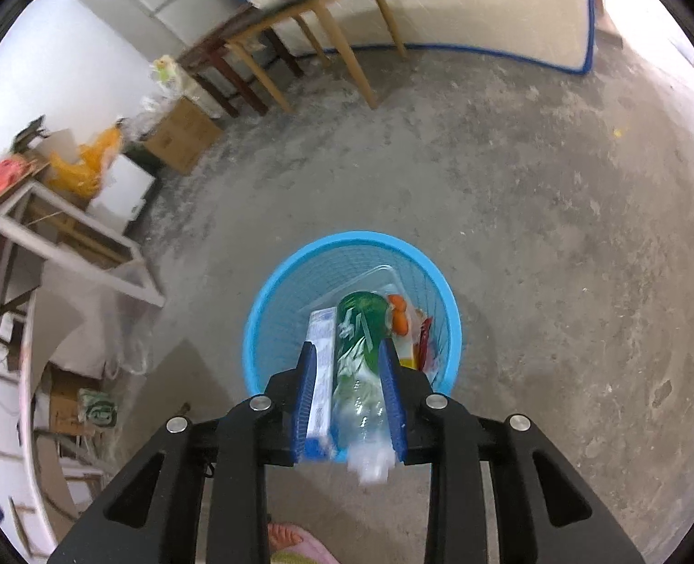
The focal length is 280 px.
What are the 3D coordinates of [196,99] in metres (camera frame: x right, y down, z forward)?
(-0.726, -0.882, 1.005)

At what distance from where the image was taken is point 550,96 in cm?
49.0

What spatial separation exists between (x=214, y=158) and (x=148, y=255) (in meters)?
0.511

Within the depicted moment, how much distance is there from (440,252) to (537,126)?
43.1 centimetres

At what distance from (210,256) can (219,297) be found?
162 mm

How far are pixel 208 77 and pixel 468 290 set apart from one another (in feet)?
4.616

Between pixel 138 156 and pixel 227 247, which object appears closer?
pixel 227 247

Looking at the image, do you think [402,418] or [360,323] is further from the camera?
[360,323]

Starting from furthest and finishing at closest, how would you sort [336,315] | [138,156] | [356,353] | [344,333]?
[138,156]
[336,315]
[344,333]
[356,353]

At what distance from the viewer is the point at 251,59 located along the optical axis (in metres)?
0.661

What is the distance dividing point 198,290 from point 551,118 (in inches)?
42.61

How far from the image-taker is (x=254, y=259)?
0.688m

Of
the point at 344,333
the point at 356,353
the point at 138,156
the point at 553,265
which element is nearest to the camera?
the point at 356,353

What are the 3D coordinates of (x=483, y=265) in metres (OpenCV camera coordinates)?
(0.238, -0.030, 0.452)

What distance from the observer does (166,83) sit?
0.972m

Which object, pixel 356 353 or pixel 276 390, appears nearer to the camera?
pixel 276 390

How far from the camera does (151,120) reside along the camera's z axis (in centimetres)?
87.6

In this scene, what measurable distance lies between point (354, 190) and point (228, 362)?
505mm

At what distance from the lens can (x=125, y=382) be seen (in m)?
0.820

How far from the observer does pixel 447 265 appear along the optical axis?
48.0 cm

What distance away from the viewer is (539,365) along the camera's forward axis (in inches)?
14.03

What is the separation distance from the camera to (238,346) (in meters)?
0.615

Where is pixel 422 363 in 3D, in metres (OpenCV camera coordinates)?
(0.094, 0.102, 0.334)
